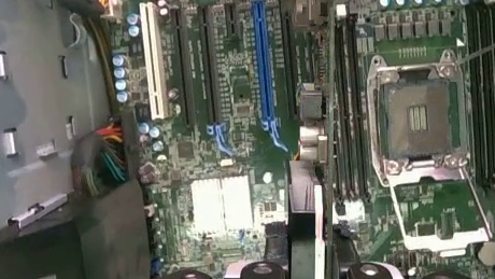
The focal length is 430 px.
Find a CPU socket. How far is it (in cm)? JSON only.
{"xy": [416, 112], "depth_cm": 33.2}
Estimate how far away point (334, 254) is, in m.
0.127
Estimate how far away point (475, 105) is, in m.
0.332
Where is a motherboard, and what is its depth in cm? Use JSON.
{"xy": [221, 77], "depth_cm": 32.8}
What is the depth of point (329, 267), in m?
0.128
